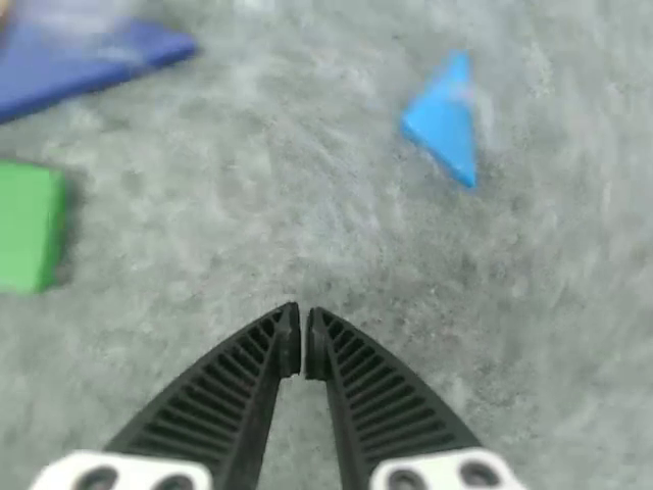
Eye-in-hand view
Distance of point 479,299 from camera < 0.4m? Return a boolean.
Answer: true
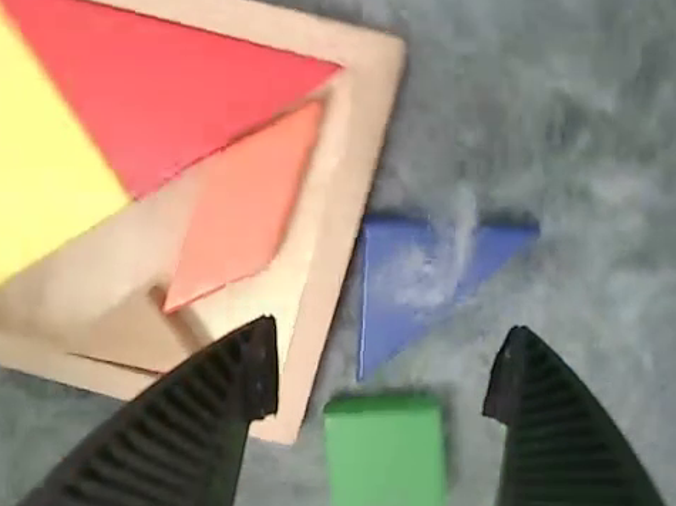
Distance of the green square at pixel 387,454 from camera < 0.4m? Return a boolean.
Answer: true
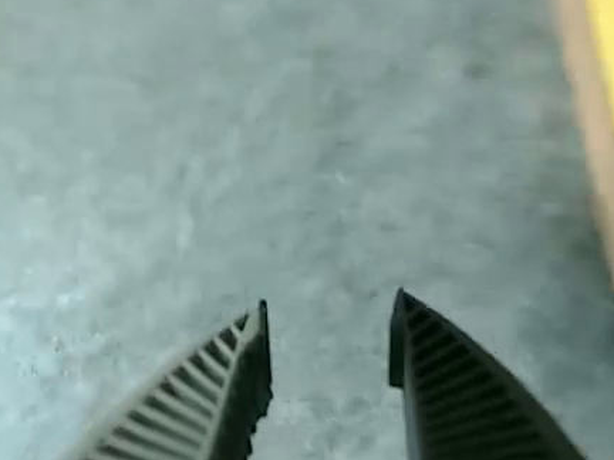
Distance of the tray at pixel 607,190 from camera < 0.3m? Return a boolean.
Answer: true
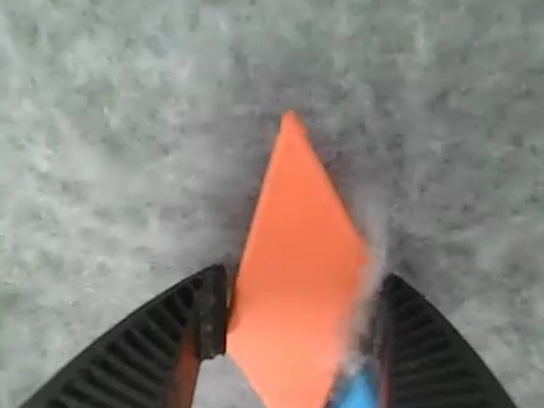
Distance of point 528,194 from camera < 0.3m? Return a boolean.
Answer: true
